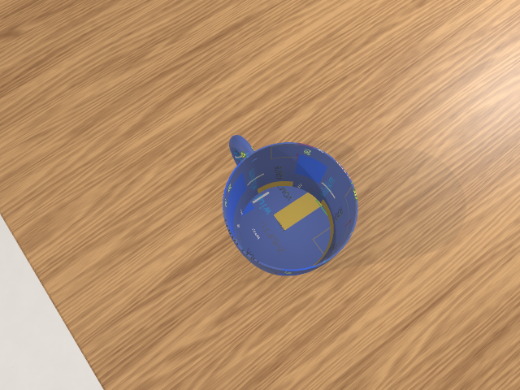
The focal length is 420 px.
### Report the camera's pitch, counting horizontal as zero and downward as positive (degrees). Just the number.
71

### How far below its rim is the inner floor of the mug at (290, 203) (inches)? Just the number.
2.6

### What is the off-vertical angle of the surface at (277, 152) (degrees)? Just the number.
3

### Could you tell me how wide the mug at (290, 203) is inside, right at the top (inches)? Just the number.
3.5

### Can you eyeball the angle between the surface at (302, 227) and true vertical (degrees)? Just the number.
90

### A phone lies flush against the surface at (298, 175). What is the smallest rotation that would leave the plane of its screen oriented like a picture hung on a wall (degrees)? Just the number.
8

